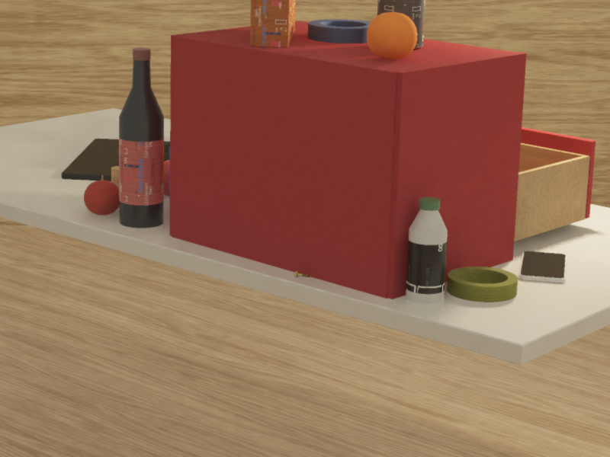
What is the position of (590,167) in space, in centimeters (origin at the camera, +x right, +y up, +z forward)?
(49.5, 10.7, 266.4)

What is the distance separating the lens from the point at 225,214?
246.8 cm

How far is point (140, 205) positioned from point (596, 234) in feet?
2.582

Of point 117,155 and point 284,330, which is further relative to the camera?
point 284,330

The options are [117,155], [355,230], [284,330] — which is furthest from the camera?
[284,330]

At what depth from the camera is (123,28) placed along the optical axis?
4.952 metres

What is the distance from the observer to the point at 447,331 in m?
2.160

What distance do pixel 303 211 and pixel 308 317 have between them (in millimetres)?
1882

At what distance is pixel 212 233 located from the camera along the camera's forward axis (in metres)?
2.496

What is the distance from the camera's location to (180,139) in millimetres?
2509

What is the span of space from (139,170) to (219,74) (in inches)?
10.45

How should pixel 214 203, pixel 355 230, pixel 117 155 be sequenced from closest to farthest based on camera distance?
pixel 355 230
pixel 214 203
pixel 117 155

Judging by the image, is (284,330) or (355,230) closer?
(355,230)

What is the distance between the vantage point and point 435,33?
202.02 inches

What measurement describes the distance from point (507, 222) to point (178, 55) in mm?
593

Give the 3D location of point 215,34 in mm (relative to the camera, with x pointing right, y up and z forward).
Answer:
(-146, 317, 2509)

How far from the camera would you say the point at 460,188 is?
233.9 cm

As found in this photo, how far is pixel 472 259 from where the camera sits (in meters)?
2.400

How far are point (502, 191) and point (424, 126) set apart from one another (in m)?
0.249

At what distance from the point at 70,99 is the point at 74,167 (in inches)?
80.02

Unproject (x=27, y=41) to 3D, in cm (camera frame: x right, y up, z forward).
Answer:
(-88.9, 59.9, 491.1)

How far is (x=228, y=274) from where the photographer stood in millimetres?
2420
